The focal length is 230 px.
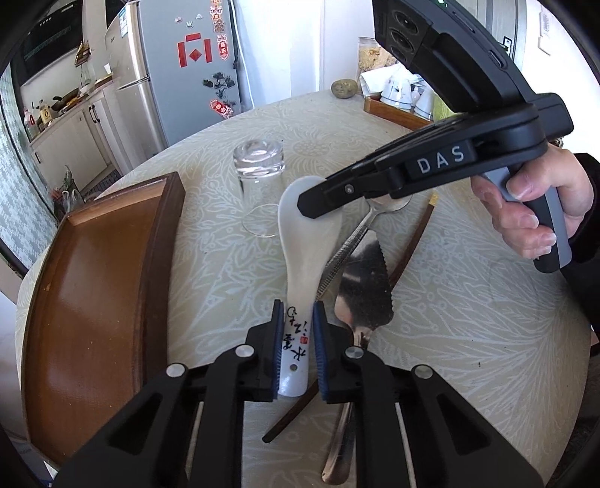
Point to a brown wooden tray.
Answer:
(94, 282)

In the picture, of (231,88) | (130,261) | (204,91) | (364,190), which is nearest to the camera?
(364,190)

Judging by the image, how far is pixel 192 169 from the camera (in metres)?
0.247

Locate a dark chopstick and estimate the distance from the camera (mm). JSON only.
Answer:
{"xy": [413, 240], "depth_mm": 169}

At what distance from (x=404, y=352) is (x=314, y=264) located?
7.9 cm

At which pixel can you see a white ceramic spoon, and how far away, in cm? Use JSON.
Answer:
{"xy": [306, 240], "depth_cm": 14.2}

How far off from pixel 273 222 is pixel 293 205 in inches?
1.73

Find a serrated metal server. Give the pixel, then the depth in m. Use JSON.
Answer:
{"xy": [364, 285], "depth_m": 0.143}

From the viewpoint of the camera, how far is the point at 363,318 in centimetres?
12.9

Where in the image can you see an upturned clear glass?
(259, 180)

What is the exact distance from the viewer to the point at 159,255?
0.147 metres

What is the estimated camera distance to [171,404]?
48 millimetres

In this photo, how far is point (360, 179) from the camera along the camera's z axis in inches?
4.24

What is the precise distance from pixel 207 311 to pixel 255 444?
0.089 meters

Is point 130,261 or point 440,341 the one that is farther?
point 130,261

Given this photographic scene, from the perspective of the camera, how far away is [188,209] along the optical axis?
20.2 centimetres

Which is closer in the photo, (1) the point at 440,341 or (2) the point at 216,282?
(1) the point at 440,341

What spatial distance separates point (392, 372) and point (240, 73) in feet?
3.357

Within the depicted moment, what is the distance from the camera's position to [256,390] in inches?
2.57

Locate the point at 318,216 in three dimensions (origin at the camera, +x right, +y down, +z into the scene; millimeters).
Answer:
(13, -20, 145)

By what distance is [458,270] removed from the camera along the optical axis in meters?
0.152

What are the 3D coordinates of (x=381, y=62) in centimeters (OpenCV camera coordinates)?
(18.0, -40.3, 35.3)
